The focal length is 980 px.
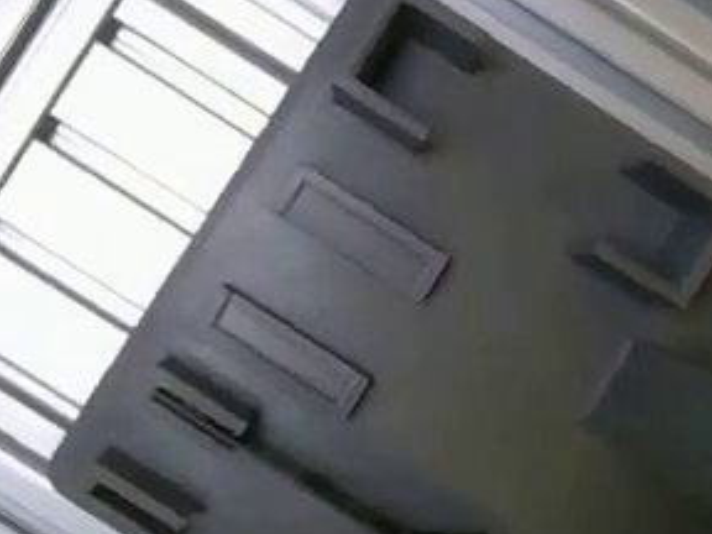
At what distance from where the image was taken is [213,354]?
325 mm

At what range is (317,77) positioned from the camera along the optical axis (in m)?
0.328

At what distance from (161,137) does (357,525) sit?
0.146 m

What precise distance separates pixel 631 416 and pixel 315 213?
118mm

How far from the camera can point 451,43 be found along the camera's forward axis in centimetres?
30.7

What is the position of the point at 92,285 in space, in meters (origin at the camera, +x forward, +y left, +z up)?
(0.336, 0.090, -0.006)

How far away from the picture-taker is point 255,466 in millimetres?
326

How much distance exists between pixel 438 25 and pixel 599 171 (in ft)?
0.251

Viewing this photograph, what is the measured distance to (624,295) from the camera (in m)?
0.325

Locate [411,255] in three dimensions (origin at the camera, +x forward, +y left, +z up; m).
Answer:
(0.318, -0.018, 0.004)

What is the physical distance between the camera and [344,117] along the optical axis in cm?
32.6

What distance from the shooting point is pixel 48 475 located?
0.334 meters

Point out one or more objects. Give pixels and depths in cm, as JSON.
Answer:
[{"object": "flat grey plastic fixture plate", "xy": [522, 280], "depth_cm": 32.5}]

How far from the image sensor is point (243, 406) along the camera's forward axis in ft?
1.060
